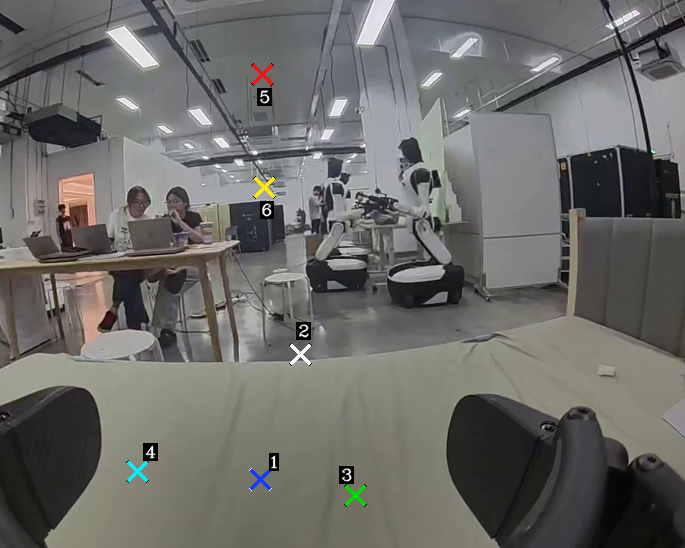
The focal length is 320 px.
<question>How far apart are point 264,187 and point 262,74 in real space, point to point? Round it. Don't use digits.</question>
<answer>Three hundred eleven centimetres</answer>
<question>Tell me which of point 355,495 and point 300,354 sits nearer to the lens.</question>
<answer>Point 355,495</answer>
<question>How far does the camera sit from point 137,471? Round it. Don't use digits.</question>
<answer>Forty centimetres</answer>
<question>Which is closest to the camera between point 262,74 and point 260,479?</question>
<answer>Point 260,479</answer>
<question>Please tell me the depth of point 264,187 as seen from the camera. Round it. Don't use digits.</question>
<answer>Eight hundred twenty-one centimetres</answer>
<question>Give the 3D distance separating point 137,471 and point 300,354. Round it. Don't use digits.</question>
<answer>One hundred sixty-six centimetres</answer>
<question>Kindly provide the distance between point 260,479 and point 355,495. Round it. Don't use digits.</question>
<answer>Fifteen centimetres</answer>
